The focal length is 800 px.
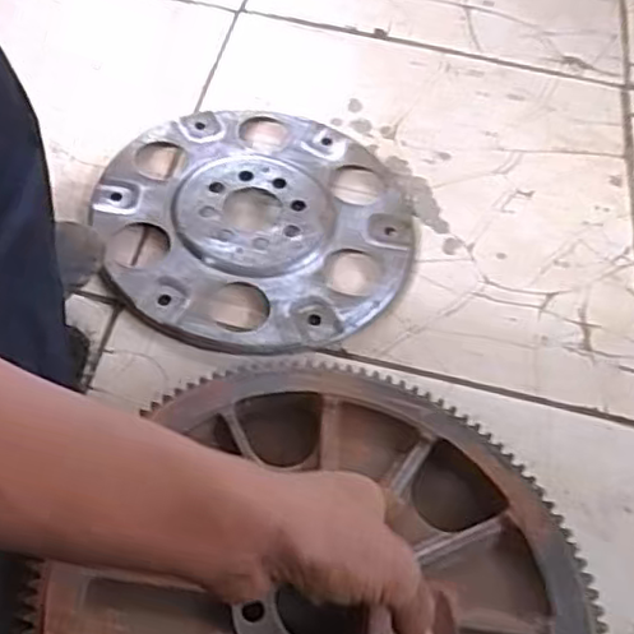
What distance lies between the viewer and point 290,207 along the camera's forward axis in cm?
68.7

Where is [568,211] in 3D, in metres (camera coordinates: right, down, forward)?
(0.218, -0.093, 0.736)

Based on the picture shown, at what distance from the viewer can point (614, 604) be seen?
53.0cm

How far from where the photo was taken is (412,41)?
0.868 metres

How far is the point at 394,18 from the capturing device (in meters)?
0.885

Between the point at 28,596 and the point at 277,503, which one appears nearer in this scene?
the point at 277,503

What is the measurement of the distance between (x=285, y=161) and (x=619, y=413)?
13.32 inches

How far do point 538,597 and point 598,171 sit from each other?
0.434 m

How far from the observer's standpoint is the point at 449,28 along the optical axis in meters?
0.882

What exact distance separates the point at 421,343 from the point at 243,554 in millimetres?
332

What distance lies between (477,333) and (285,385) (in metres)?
0.184

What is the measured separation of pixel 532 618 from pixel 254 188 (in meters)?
0.397

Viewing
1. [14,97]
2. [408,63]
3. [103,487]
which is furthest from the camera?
[408,63]

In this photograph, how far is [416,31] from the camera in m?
0.876

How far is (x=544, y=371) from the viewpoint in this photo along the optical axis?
24.84 inches

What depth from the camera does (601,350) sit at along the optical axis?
0.649 meters

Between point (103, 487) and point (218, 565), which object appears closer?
point (103, 487)

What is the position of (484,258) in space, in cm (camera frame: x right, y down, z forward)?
(13.7, -4.9, 69.2)

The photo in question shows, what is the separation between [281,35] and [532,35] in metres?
0.267

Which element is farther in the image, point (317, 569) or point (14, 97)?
point (14, 97)

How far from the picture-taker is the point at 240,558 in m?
0.329

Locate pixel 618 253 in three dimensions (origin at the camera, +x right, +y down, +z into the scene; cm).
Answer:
(25.1, -5.4, 71.3)

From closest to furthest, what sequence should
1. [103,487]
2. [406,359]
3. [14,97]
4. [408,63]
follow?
[103,487] < [14,97] < [406,359] < [408,63]
